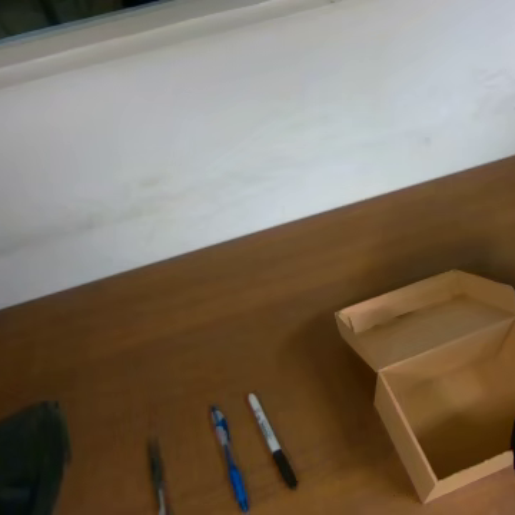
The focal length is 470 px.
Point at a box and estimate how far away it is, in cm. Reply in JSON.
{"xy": [454, 351], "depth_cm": 58.2}
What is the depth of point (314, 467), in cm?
58.2
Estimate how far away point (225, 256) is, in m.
0.806
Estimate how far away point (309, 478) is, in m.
0.574
